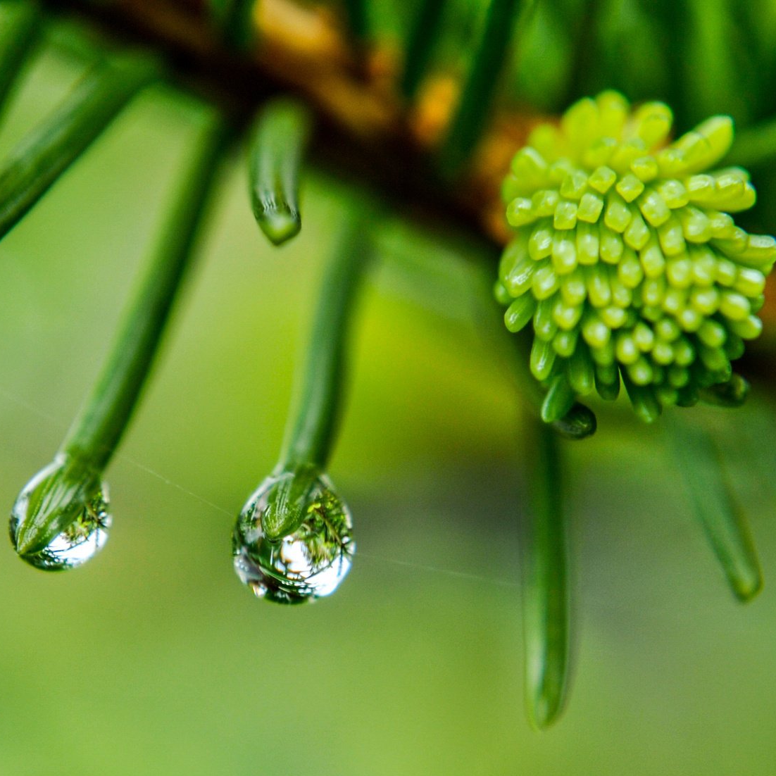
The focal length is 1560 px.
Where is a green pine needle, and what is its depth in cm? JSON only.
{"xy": [146, 308], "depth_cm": 5.0}
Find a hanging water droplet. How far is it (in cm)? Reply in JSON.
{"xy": [293, 539], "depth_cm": 4.9}
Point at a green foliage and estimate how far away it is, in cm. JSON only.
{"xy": [631, 255], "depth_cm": 4.7}
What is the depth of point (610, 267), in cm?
4.8
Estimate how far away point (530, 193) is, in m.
0.05
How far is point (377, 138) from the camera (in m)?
0.06
